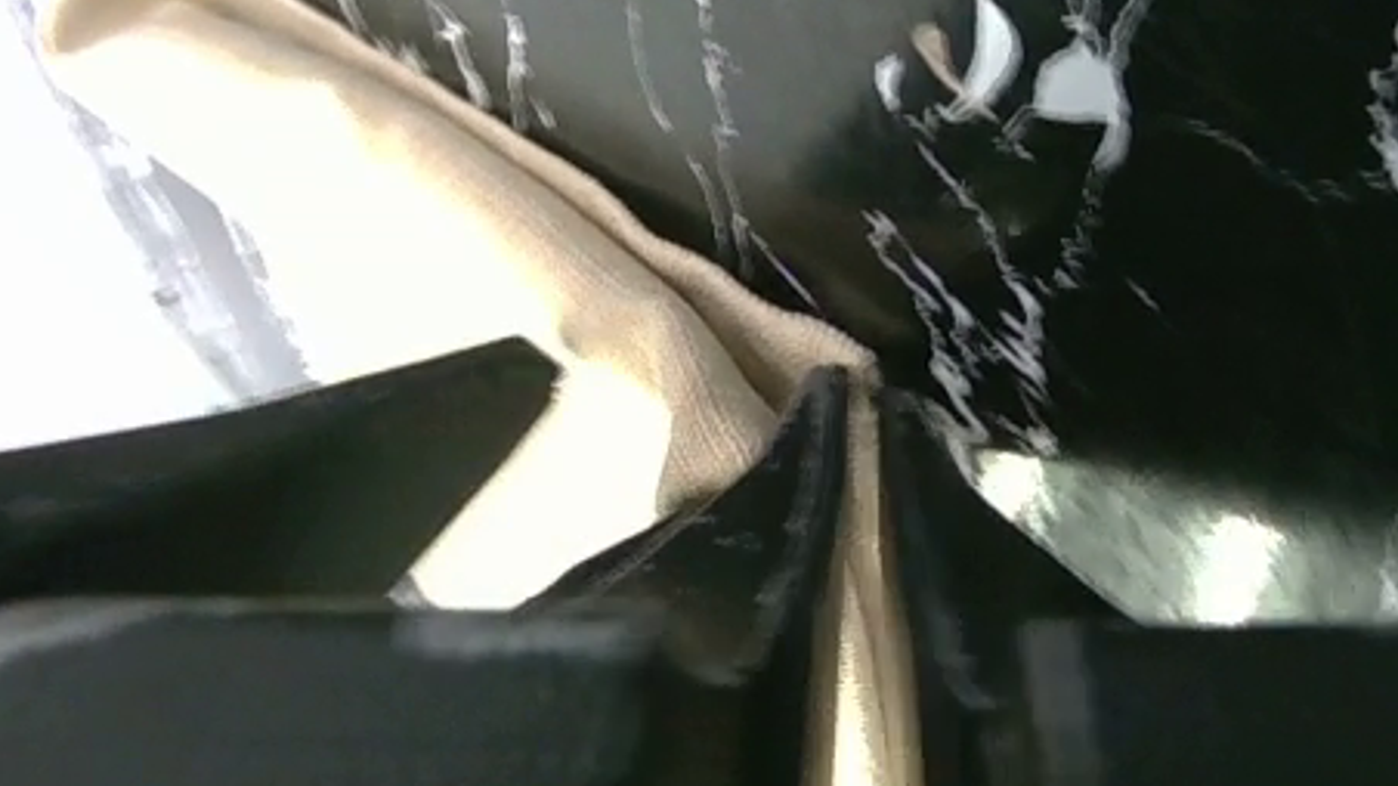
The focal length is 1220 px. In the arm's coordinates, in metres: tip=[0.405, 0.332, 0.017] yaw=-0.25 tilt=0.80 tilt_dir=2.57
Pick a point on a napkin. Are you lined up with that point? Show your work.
Napkin: pixel (641, 332)
Where the gripper would land, going straight down: (861, 406)
Offset right in the picture ≈ -0.036 m
Offset up in the picture ≈ -0.005 m, after correcting for the viewing angle (in raw pixels, the point is above the landing spot)
Picture right, in the arm's axes = (cos(yaw), sin(yaw)) = (cos(-0.25), sin(-0.25)) = (0.969, -0.247)
Picture up, in the arm's axes = (-sin(yaw), cos(yaw)) = (0.247, 0.969)
Move = offset right × picture right + offset up × picture up = -0.036 × (0.969, -0.247) + (-0.005) × (0.247, 0.969) = (-0.036, 0.004) m
Target = tip + move = (0.405, 0.332) + (-0.036, 0.004) = (0.369, 0.336) m
Length of the move = √((-0.036)² + 0.004²) = 0.036 m
Lined up (within 0.02 m)? 0.036 ≥ 0.02, so no
